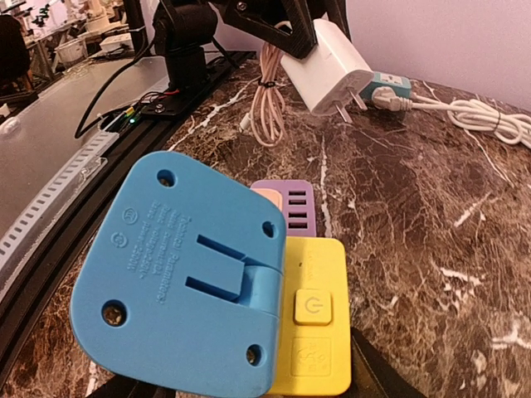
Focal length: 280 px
<question>True or false: from the camera, it is false that the white charger block @ column 334, row 74 is right of the blue cube socket @ column 176, row 303?
A) true
B) false</question>
<answer>B)</answer>
<question>Moving the blue cube socket @ column 176, row 303 only sideways to close the gap with the white charger block @ column 334, row 74, does it go left or right?
A) left
B) right</question>
<answer>B)</answer>
